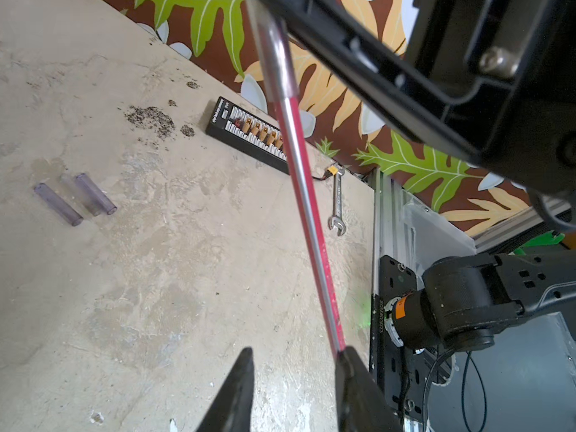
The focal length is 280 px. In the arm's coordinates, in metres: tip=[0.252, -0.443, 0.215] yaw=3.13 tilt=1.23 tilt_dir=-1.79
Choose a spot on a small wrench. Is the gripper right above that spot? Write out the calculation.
Small wrench: at (334, 222)
Where the gripper would land: (176, 422)
Offset right in the picture ≈ 0.174 m
Offset up in the picture ≈ 0.244 m
Picture right, in the arm's axes = (cos(yaw), sin(yaw)) = (cos(3.13), sin(3.13)) = (-1.000, 0.012)
Picture up, in the arm's axes = (-sin(yaw), cos(yaw)) = (-0.012, -1.000)
Move = offset right * picture right + offset up * picture up = 0.174 * (-1.000, 0.012) + 0.244 * (-0.012, -1.000) = (-0.177, -0.242) m
Goal = tip + move = (0.252, -0.443) + (-0.177, -0.242) = (0.075, -0.685) m
Distance to move = sqrt((-0.177)^2 + (-0.242)^2) = 0.300 m
Lined up (within 0.02 m)? 0.300 >= 0.02, so no
